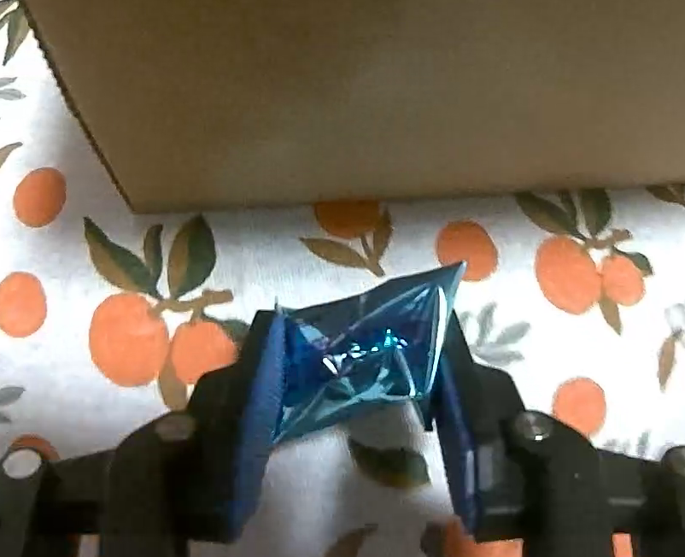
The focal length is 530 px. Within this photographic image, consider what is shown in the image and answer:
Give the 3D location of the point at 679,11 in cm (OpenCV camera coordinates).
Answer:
(6.8, -5.0, 7.9)

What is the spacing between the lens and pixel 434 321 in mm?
107

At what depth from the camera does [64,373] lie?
0.136 metres

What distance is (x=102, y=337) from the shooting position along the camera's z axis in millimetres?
140

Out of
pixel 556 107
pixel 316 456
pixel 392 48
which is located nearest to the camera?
pixel 392 48

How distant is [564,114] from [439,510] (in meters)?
0.111

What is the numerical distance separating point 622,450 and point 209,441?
13.0cm

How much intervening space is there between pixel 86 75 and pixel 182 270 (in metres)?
0.072

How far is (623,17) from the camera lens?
0.267 feet

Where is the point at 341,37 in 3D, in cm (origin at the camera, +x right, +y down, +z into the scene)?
(0.0, -4.2, 8.5)

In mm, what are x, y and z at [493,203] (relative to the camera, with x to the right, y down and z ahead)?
(50, -24, 168)

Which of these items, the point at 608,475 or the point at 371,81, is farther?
the point at 371,81

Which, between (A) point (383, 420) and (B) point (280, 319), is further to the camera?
(A) point (383, 420)

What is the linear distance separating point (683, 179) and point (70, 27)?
0.677ft

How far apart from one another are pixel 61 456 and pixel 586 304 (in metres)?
0.167

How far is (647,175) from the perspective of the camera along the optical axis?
0.535 ft

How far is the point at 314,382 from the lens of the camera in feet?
0.369

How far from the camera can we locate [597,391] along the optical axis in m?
0.151

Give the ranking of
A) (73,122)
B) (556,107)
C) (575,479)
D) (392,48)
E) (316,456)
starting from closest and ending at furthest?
1. (575,479)
2. (392,48)
3. (556,107)
4. (316,456)
5. (73,122)

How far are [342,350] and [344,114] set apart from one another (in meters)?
0.051

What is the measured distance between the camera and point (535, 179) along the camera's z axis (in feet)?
0.513

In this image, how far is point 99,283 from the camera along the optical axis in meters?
0.145
